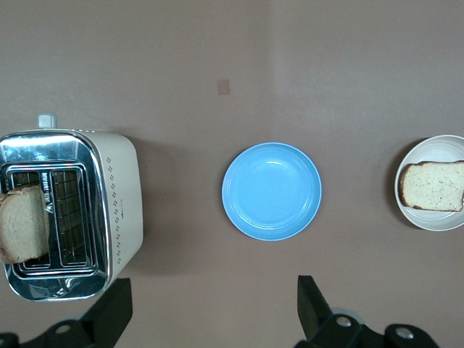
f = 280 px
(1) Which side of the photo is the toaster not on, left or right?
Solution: right
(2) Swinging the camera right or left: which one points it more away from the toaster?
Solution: right
